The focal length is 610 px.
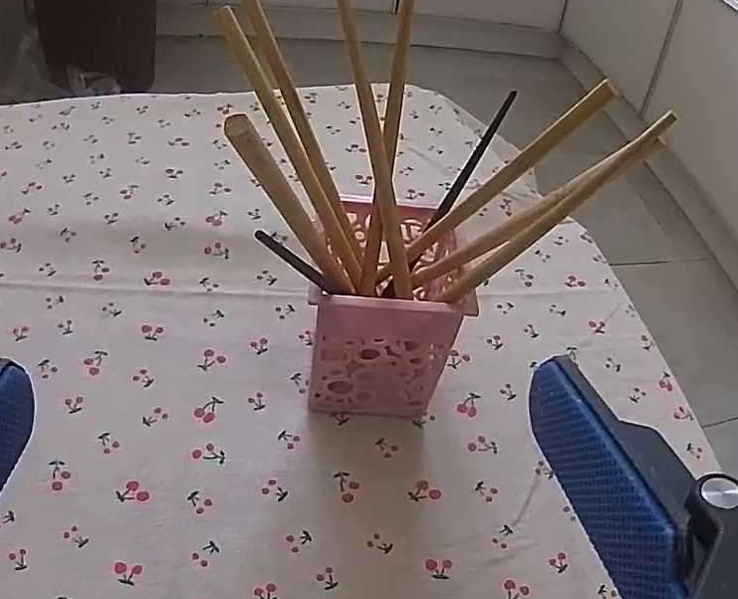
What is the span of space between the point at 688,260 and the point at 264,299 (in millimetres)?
802

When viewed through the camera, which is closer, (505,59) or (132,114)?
(132,114)

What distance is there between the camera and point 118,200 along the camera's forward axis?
1.402 feet

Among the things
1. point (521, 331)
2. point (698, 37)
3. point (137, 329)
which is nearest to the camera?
point (137, 329)

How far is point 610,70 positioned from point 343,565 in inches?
45.20

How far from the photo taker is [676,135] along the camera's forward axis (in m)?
0.961

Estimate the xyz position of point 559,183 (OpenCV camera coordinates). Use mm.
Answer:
(330, -188, 1011)

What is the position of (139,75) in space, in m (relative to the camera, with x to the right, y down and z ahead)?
(-0.404, -0.394, 0.985)

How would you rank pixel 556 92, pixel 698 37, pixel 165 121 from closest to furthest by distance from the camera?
pixel 165 121, pixel 698 37, pixel 556 92

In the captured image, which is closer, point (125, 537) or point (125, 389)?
point (125, 537)

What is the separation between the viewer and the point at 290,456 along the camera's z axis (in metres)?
0.325

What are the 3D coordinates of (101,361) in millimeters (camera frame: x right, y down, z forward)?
(-157, 41, 341)

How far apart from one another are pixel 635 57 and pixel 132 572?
3.790 ft

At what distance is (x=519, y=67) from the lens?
4.283 feet

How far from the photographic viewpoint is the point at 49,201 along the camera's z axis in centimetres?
41.8

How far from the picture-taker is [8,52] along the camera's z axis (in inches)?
37.22

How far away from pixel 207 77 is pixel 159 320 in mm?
859

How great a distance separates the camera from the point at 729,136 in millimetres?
829

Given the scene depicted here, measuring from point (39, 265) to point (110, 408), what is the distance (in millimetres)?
131

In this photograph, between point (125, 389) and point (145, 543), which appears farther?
point (125, 389)

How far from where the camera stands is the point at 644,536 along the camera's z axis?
0.076 metres

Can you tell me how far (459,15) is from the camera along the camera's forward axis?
48.83 inches

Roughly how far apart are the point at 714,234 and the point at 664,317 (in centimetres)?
22.2
